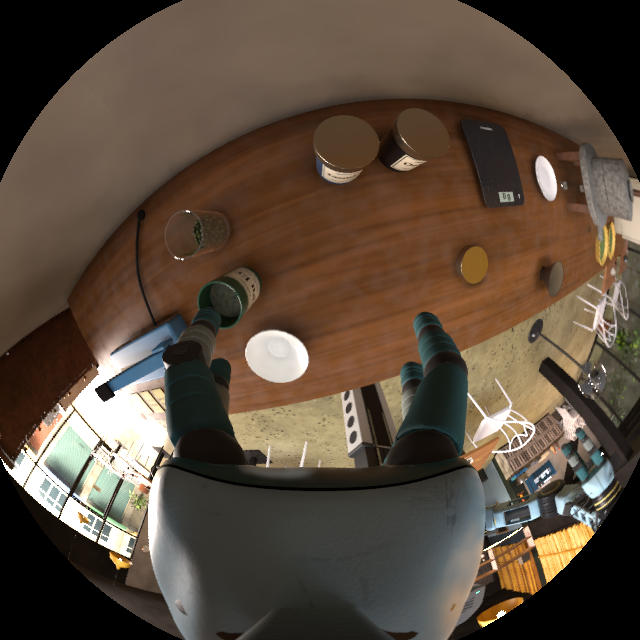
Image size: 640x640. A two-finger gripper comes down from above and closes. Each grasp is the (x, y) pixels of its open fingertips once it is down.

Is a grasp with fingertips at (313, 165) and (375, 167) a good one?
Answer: Yes

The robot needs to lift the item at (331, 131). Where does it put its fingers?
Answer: [[309, 144], [363, 175]]

